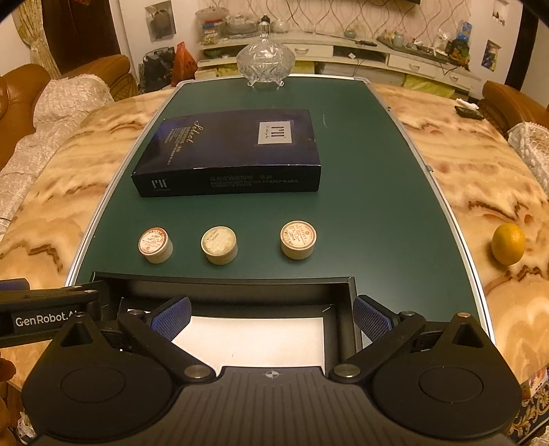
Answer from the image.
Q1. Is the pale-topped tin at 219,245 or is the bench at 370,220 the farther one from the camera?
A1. The bench.

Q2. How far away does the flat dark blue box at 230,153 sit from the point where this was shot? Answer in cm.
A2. 35 centimetres.

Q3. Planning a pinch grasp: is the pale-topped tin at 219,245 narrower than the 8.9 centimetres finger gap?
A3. Yes.

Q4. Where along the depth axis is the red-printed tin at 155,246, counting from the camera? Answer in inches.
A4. 12 inches.

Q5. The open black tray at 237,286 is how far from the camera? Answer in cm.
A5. 23 centimetres.

